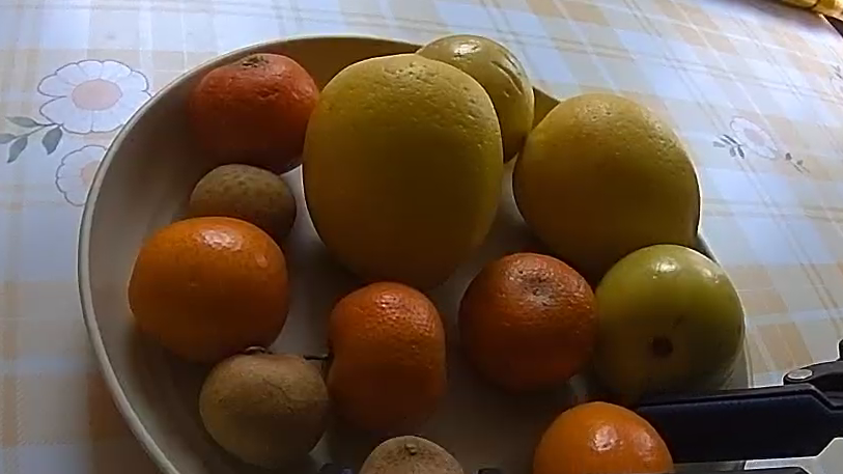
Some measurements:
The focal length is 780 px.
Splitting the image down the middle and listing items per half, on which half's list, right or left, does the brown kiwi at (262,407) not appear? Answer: right
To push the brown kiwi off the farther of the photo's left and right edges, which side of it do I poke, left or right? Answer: left
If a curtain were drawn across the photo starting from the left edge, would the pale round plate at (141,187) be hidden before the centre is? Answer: yes
